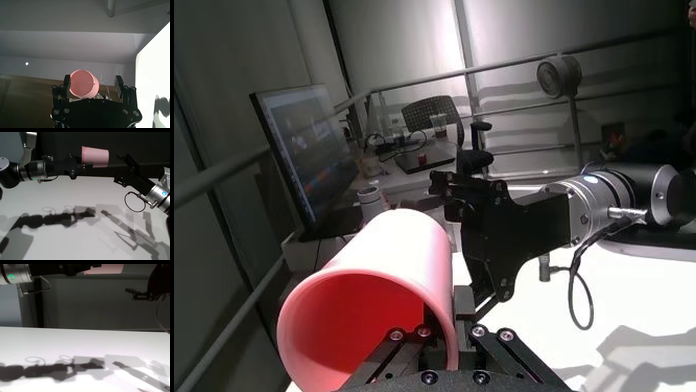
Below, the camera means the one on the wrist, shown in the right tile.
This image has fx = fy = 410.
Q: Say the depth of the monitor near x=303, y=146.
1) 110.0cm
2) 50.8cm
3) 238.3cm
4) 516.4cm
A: 1
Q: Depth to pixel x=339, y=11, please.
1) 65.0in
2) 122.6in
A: 2
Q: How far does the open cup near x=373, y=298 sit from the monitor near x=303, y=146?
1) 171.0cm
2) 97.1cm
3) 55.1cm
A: 2
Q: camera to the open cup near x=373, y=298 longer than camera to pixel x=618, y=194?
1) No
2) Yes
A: 1
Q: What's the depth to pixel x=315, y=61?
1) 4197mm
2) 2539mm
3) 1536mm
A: 2
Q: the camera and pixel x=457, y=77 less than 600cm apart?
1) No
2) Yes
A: 2
